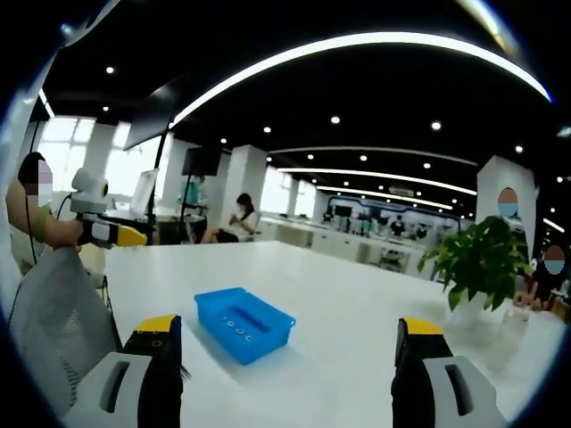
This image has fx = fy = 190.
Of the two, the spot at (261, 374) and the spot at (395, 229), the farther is the spot at (395, 229).
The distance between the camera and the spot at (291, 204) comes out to 5.5m.
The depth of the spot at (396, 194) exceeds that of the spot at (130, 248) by 4.1m.
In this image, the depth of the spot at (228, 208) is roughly 4.3m.
